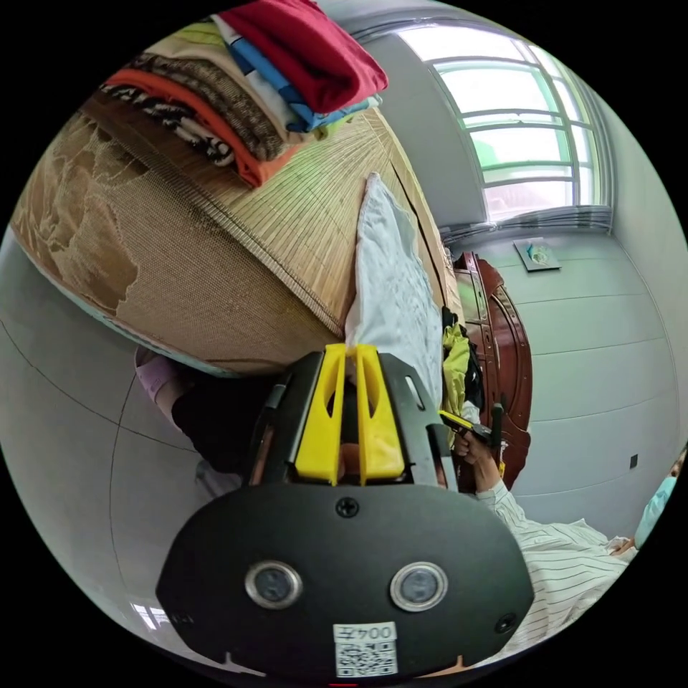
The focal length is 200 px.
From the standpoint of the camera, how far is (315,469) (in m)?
0.06

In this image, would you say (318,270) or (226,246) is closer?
(226,246)

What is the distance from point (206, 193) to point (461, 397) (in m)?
1.14

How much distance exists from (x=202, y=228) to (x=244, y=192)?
0.181 ft

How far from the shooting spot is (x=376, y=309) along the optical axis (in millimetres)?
296

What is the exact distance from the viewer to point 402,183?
75.5 cm

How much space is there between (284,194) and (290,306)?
0.13 meters

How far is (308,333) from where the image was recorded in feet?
0.80

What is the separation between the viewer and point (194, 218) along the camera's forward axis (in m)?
0.12

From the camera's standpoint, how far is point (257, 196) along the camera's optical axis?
0.16 m

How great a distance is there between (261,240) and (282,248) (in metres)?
0.03

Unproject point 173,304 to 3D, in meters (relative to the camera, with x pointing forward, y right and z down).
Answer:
(0.168, -0.187, -0.049)

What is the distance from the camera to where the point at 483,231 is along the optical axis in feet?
6.68

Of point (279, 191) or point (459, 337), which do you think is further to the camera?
point (459, 337)

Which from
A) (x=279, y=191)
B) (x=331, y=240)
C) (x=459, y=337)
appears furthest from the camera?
(x=459, y=337)

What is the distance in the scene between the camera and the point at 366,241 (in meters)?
0.31

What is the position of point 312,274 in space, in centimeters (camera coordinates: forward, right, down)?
(21.6, -3.7, -8.4)

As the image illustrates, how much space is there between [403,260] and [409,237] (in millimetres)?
116

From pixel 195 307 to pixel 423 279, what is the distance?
694 mm

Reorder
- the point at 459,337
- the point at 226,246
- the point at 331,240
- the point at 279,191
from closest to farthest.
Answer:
1. the point at 226,246
2. the point at 279,191
3. the point at 331,240
4. the point at 459,337

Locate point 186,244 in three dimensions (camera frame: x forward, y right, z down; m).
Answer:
(0.130, -0.140, -0.092)

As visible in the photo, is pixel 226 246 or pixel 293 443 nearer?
pixel 293 443

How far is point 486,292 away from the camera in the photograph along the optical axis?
74.20 inches
